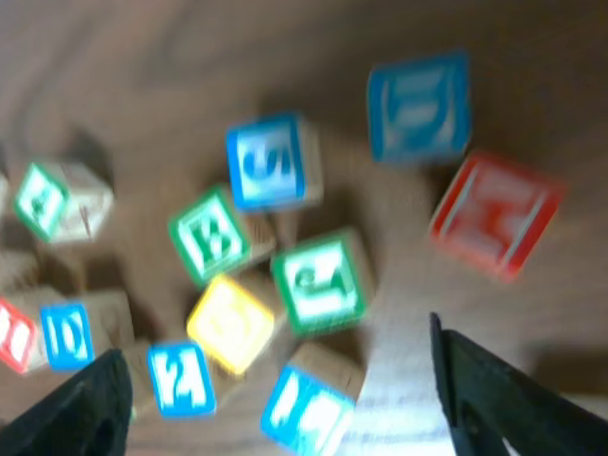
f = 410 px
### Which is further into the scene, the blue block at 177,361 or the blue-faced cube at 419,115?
the blue block

